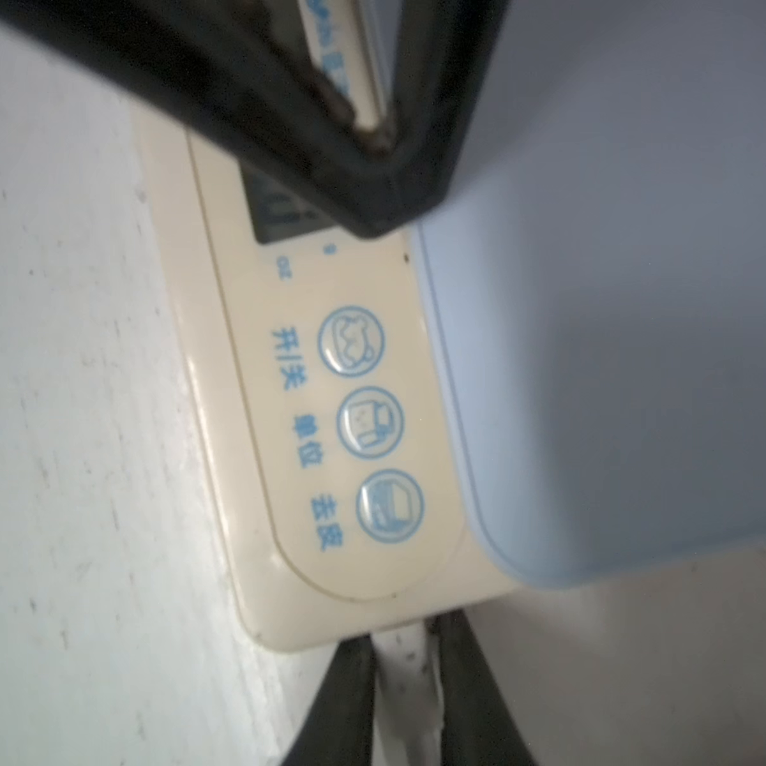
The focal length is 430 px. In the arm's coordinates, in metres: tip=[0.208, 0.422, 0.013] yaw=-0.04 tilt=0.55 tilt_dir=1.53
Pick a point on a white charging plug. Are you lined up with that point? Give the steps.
White charging plug: pixel (407, 669)
Going straight down, the gripper lands at: (402, 625)
Offset right in the picture ≈ 0.000 m
Offset up in the picture ≈ -0.009 m
Picture right, in the arm's axes = (cos(yaw), sin(yaw)) = (cos(-0.04), sin(-0.04)) = (0.999, -0.040)
Picture up, in the arm's axes = (-sin(yaw), cos(yaw)) = (0.040, 0.999)
Move = offset right * picture right + offset up * picture up = 0.000 * (0.999, -0.040) + (-0.009) * (0.040, 0.999) = (0.000, -0.009) m
Goal = tip + move = (0.208, 0.422) + (0.000, -0.009) = (0.208, 0.413) m
Length of the move = sqrt(0.000^2 + (-0.009)^2) = 0.009 m
Lined up (within 0.02 m)? 0.009 < 0.02, so yes
